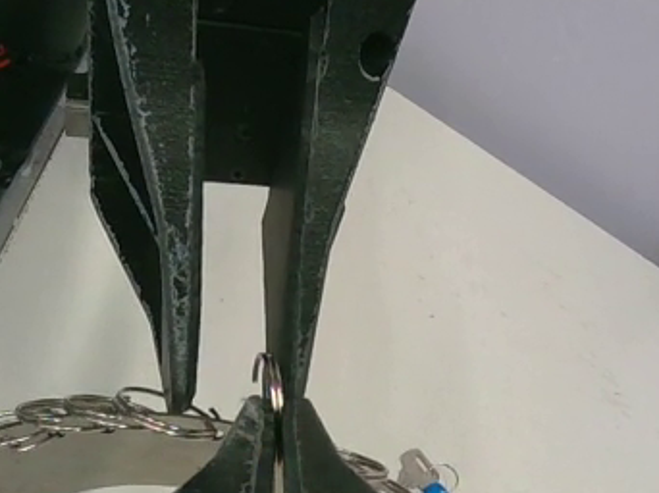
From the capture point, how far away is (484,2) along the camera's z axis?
2.452ft

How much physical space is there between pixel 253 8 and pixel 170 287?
2.70 inches

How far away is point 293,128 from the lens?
0.572 feet

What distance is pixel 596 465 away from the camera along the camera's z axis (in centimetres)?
53.4

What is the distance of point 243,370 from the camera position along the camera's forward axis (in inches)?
15.37

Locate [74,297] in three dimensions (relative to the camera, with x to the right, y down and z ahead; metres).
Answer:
(-0.124, 0.025, 0.356)

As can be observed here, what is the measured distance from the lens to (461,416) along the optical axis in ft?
1.56

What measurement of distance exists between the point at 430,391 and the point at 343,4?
352 mm

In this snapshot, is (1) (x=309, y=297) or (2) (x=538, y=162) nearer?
(1) (x=309, y=297)

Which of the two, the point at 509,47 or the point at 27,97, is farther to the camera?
the point at 509,47

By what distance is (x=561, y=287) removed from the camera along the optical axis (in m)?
0.69

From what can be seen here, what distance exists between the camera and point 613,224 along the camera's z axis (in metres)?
0.91

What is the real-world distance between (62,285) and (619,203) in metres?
0.71

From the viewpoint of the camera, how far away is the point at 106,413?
0.549 feet

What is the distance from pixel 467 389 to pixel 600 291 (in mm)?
292

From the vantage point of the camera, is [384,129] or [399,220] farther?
[384,129]

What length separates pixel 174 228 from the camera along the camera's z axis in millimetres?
154

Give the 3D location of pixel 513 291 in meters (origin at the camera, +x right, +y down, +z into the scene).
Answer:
(0.151, 0.038, 0.626)

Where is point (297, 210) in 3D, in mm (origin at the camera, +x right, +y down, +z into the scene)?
(-7, -7, 161)

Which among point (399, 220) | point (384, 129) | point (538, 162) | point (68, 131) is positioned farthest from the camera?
point (538, 162)

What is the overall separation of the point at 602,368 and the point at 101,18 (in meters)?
0.57

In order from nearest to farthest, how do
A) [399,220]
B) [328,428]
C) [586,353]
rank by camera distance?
[328,428] → [399,220] → [586,353]

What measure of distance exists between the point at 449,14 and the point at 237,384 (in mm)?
503
